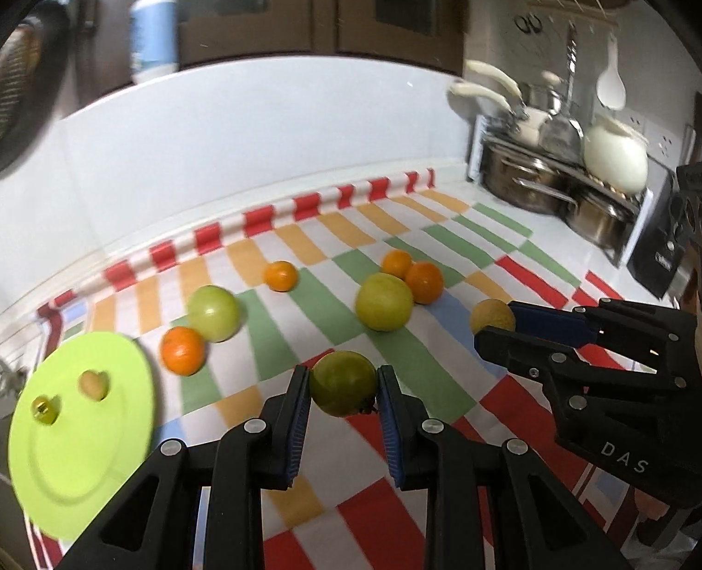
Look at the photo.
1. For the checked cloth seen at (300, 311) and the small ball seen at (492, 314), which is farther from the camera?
The checked cloth is further.
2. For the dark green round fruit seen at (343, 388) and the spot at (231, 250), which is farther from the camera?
The spot at (231, 250) is further.
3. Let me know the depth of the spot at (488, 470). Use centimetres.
6.1 centimetres.
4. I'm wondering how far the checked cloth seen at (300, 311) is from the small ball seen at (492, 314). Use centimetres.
Around 18.0 centimetres, point to point.
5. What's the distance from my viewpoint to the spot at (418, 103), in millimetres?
The camera is 433 millimetres from the spot at (418, 103).
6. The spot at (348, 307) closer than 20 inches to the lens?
Yes
